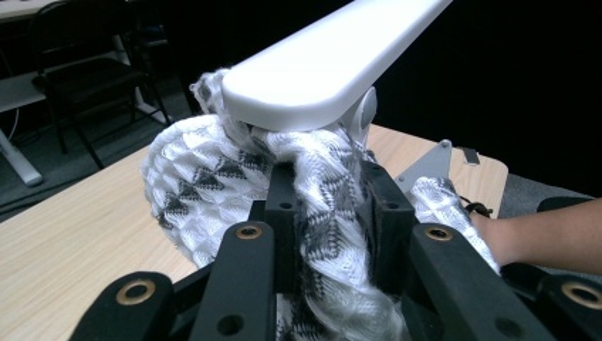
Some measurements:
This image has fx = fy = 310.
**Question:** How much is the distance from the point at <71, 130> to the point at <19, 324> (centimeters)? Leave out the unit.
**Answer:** 181.1

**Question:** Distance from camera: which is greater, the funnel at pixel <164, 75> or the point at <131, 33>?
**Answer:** No funnel visible

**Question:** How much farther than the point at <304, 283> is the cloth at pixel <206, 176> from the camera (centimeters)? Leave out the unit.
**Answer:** 4.6

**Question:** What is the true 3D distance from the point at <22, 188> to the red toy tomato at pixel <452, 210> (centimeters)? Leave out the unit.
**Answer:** Not visible

